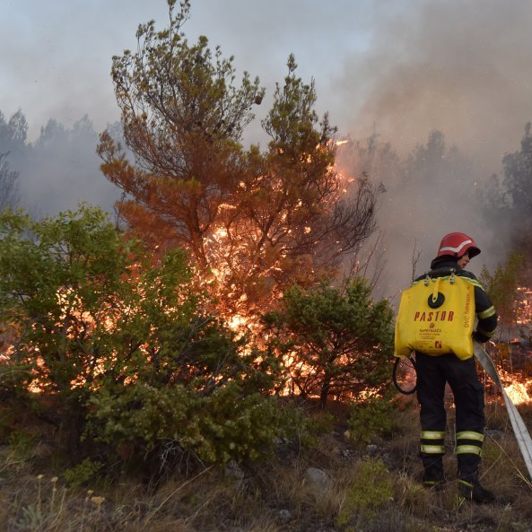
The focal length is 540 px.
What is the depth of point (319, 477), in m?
4.094
